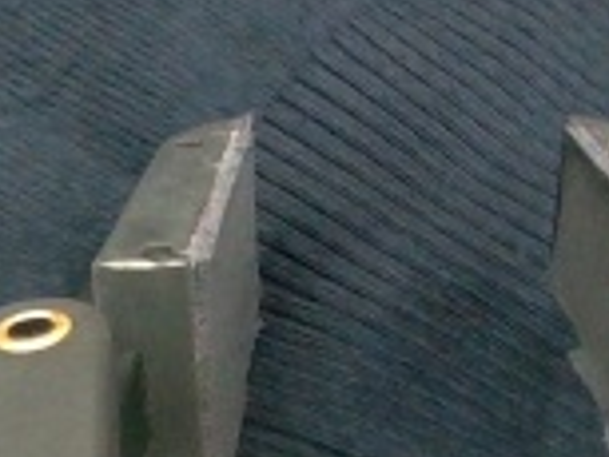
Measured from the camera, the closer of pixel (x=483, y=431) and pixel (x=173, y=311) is pixel (x=173, y=311).
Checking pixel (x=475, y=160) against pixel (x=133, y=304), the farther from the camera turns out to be pixel (x=475, y=160).
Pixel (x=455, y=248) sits 4.4 inches from the camera.
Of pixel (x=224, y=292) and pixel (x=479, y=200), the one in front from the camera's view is pixel (x=224, y=292).
